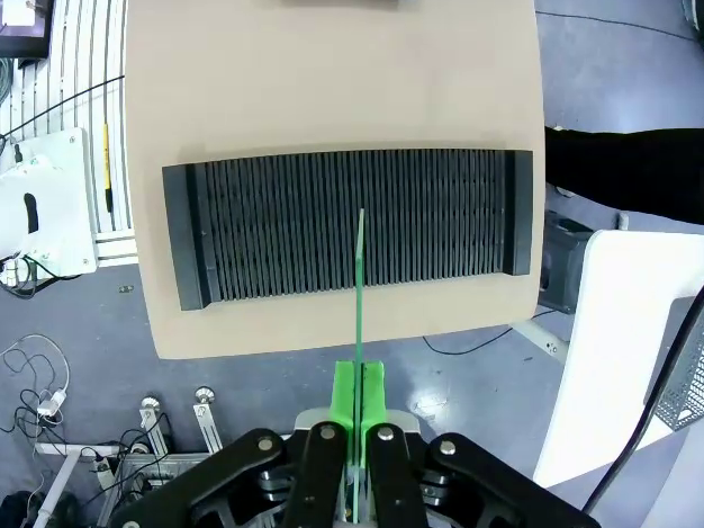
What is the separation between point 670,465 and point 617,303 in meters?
3.40

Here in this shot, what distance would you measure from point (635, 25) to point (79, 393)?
317.8 cm

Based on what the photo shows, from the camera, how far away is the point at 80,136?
53.6cm

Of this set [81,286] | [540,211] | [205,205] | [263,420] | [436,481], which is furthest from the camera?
[263,420]

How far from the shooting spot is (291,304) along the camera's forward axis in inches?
21.16

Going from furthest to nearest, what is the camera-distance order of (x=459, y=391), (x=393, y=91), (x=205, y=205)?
(x=459, y=391)
(x=393, y=91)
(x=205, y=205)

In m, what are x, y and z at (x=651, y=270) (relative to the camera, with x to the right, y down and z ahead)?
(0.627, 0.009, 0.677)

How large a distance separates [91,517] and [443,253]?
88.78 inches

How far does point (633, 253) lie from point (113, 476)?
197.8 cm

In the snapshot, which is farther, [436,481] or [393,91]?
[393,91]

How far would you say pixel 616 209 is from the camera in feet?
5.41

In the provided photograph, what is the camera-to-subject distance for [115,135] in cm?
55.7

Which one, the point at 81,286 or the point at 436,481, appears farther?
the point at 81,286

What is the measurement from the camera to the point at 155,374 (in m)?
1.43

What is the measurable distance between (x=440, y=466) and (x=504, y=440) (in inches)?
84.09

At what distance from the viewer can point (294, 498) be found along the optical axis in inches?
3.08

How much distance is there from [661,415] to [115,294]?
1.81m

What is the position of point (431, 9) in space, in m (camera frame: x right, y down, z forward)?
(0.111, -0.357, 0.479)

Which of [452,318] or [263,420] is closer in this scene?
[452,318]

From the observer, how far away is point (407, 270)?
53.9cm

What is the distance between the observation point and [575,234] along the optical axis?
120.7cm

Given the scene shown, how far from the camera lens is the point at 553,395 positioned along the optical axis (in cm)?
185.8

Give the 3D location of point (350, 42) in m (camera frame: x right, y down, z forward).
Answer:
(-0.002, -0.291, 0.473)
